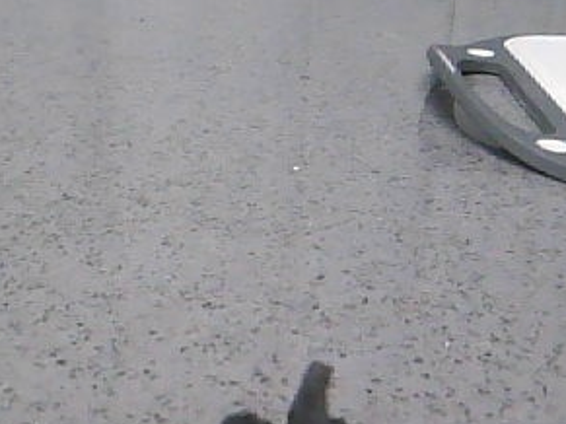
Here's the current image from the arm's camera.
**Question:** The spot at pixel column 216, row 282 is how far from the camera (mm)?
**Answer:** roughly 307 mm

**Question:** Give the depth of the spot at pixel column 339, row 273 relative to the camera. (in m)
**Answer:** roughly 0.316 m

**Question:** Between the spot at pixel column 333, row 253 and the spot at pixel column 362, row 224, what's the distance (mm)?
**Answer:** roughly 27 mm

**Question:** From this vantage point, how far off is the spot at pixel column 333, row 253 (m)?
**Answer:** roughly 0.329 m

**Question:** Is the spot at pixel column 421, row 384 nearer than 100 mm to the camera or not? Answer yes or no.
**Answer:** no

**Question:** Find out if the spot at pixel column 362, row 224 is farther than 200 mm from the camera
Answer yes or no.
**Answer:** yes

